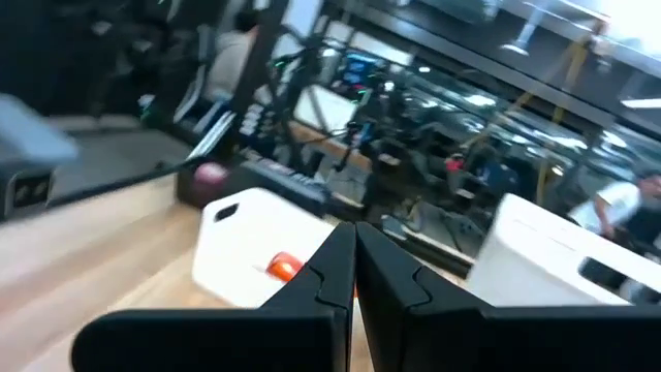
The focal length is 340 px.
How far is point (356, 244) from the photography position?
8.9cm

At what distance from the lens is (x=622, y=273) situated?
38.5 centimetres

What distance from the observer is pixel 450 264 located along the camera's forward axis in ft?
2.461

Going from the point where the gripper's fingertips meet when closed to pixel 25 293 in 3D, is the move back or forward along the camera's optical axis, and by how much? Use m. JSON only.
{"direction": "forward", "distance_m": 0.174}

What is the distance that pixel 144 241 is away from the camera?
0.406m

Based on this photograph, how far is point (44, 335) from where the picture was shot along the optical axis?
0.261 meters

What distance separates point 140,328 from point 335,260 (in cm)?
4.7

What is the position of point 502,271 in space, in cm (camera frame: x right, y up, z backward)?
(7.1, -3.5, -13.8)

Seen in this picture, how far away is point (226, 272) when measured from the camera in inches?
13.75

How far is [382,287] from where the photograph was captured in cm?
7.2

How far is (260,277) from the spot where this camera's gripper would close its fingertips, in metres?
0.251

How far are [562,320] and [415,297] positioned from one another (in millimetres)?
28

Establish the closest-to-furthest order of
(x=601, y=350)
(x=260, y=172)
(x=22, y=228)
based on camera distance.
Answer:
(x=601, y=350) < (x=22, y=228) < (x=260, y=172)

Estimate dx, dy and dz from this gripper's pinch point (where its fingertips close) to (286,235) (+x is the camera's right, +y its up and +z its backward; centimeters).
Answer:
(-7.0, -4.7, -35.2)

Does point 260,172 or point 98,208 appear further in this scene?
point 260,172

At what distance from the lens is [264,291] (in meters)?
0.340

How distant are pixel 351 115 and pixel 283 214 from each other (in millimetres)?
1620

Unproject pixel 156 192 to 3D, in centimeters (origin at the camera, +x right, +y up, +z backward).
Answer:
(-26.6, -0.9, -51.5)

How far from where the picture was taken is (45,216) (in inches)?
14.66

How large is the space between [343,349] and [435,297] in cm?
2.4

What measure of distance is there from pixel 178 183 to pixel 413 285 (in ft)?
1.659

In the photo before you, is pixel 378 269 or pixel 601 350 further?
pixel 378 269

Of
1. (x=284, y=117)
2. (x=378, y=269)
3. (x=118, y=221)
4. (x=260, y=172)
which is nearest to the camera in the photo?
(x=378, y=269)

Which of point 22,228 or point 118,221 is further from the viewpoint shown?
point 118,221

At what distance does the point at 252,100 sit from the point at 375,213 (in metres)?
0.361

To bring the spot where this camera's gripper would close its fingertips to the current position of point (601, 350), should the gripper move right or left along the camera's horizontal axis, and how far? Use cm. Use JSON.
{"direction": "right", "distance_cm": 2.0}

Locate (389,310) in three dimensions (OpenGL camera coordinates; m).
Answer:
(0.012, -0.025, -0.068)
